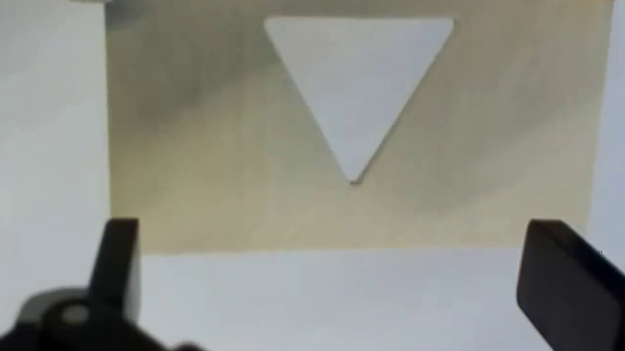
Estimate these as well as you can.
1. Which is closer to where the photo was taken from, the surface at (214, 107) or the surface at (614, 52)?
The surface at (214, 107).
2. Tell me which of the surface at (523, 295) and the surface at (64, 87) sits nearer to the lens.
The surface at (523, 295).
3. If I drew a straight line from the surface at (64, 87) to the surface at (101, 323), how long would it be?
~0.187 m.
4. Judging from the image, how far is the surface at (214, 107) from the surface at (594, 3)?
~0.099 m.
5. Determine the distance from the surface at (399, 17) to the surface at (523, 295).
~0.071 m.
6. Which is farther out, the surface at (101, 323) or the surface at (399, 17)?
The surface at (399, 17).
